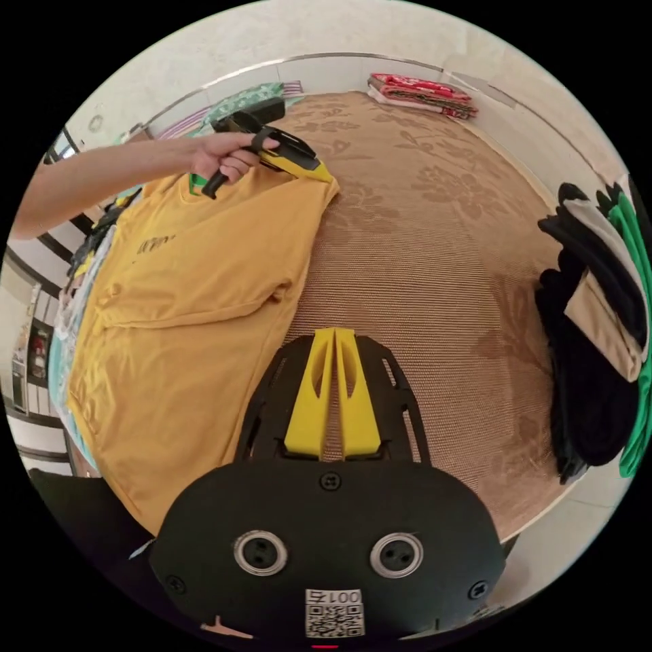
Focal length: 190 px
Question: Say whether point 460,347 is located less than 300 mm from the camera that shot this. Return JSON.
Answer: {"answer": true}

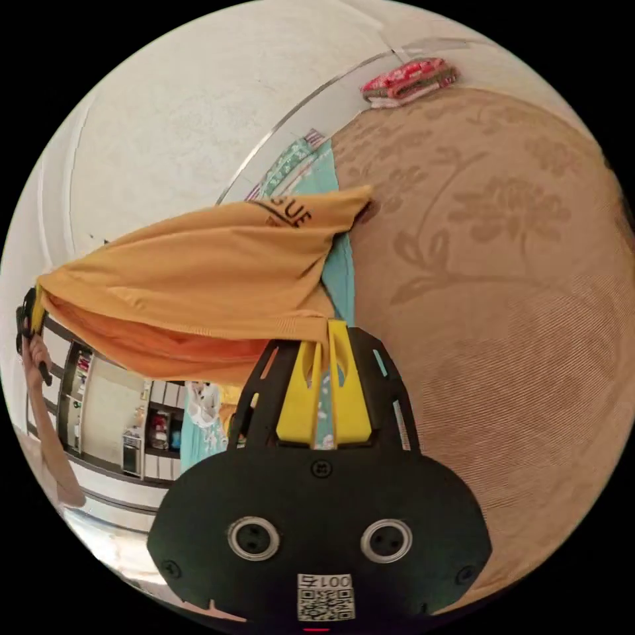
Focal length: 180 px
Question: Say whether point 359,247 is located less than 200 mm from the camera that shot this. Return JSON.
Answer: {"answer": false}

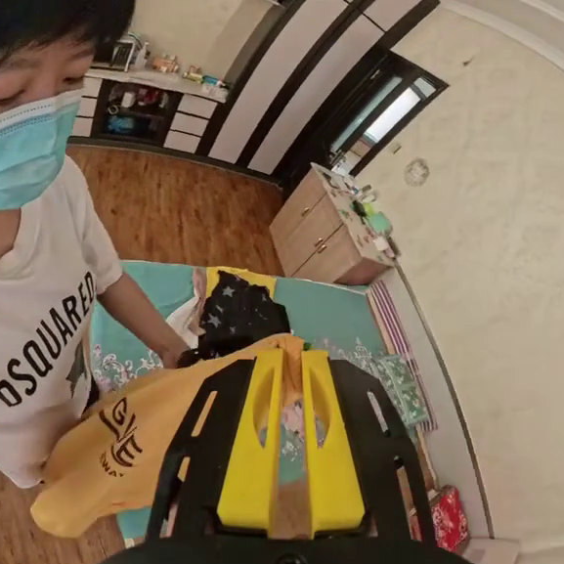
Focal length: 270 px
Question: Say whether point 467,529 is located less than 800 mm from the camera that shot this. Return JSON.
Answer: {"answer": false}

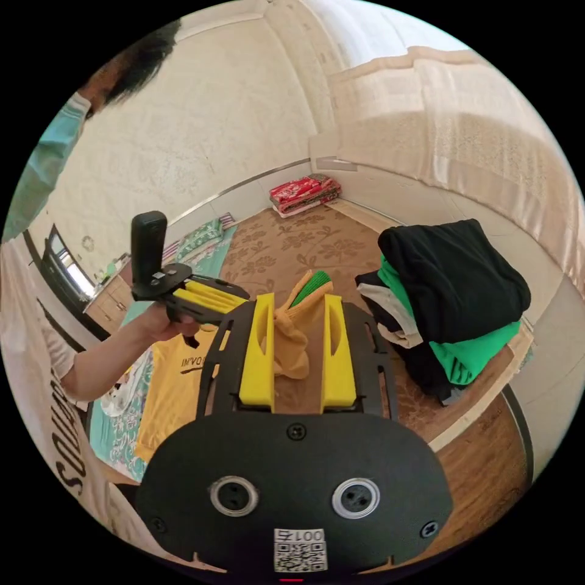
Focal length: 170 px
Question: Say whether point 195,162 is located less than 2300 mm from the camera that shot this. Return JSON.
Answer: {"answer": true}

